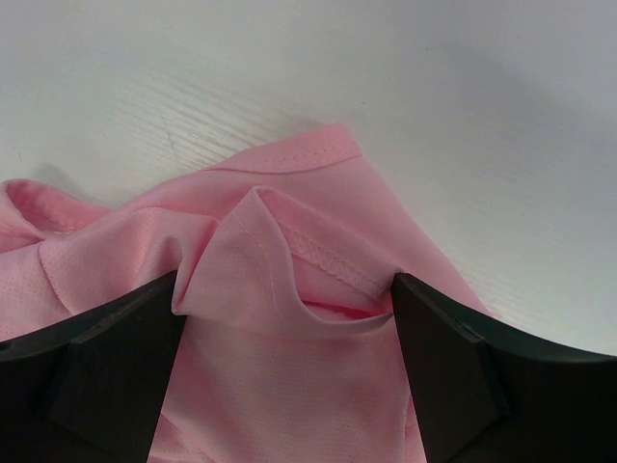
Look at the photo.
How much more depth does pixel (518, 263) have than pixel (533, 349)? Roughly is fine.

4 inches

Taking depth into account, what's the distance between pixel (70, 123) and pixel (533, 349)? Roughly is fine.

7 inches

Quick one: depth of pixel (446, 210)? Roughly is fine.

6 inches

How big is the depth gap between pixel (70, 123) and pixel (117, 322)? Roughly is fine.

2 inches

I want to know how far pixel (479, 168) is from the camera. Roughly is fine.

6 inches

What's the distance to pixel (481, 267) from the camera position? Roughly is fine.

6 inches

